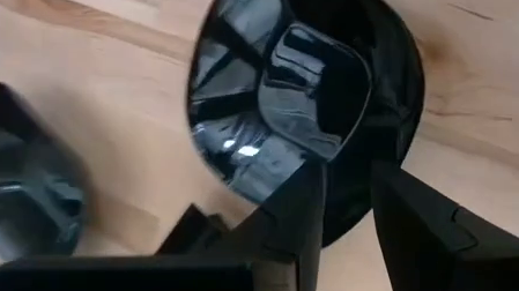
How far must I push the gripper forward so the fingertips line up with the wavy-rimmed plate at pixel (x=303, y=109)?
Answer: Along where the gripper points, the separation between its tips and the wavy-rimmed plate at pixel (x=303, y=109) is 2.1 centimetres.
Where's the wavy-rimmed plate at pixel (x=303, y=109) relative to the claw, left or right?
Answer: Horizontally, the wavy-rimmed plate at pixel (x=303, y=109) is offset from the gripper to the left.
